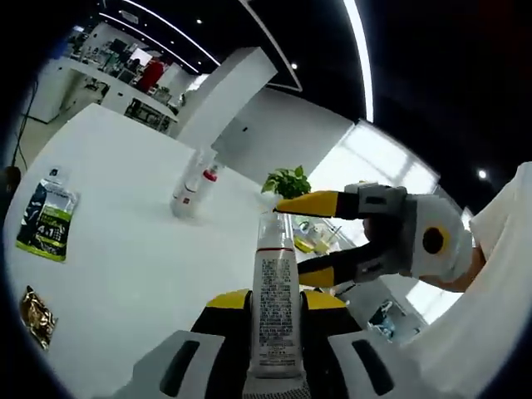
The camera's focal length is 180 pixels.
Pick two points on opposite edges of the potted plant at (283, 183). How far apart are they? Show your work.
True span ≈ 34.4 cm
Endpoints: (263, 187), (306, 180)
Span in the image = √((306 - 263)² + (187 - 180)²) = 44 px
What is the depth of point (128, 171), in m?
0.361
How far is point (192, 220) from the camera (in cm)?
44.2
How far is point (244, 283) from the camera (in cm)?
38.5
